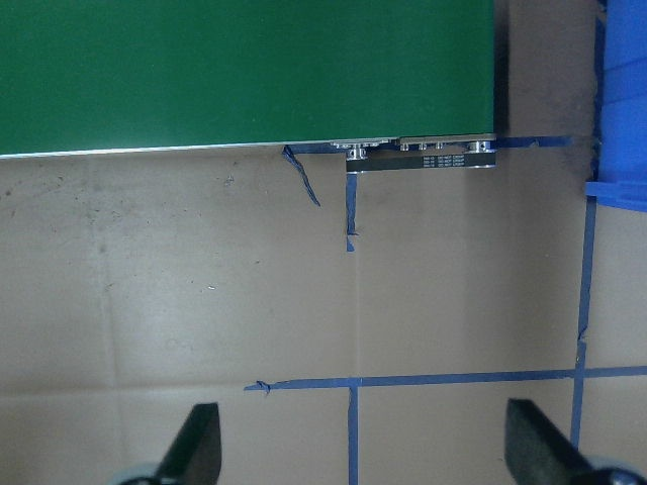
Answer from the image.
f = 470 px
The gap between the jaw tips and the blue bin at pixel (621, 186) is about 36.4 centimeters.
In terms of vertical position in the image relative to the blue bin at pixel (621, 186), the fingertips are further down.
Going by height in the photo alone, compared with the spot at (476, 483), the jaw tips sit higher.
